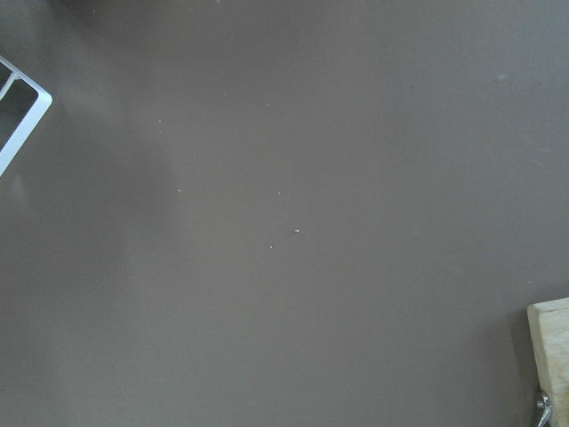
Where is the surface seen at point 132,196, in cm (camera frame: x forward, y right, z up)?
(30.4, -11.2, 1.5)

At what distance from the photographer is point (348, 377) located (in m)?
0.298

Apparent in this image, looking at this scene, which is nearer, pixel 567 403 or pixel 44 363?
pixel 567 403

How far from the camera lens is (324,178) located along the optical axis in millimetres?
296

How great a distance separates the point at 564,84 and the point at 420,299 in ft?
0.588

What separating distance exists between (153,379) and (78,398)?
6.0 centimetres

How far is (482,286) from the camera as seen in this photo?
0.291 metres

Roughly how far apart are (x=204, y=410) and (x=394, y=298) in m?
0.162

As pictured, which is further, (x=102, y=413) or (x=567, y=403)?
(x=102, y=413)

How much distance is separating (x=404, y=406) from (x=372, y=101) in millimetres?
218

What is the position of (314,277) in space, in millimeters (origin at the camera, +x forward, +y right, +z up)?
(298, 21, -45)

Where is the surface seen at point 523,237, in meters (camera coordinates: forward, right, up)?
(0.289, 0.167, -0.015)

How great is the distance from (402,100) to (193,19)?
6.32 inches

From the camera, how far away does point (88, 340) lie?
30.9 centimetres

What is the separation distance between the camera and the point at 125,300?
30.6 centimetres

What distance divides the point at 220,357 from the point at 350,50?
0.240 m

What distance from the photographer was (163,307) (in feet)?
1.000

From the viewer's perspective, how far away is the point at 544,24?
0.284m

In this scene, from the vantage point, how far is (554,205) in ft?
0.941

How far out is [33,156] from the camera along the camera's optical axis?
1.010 feet
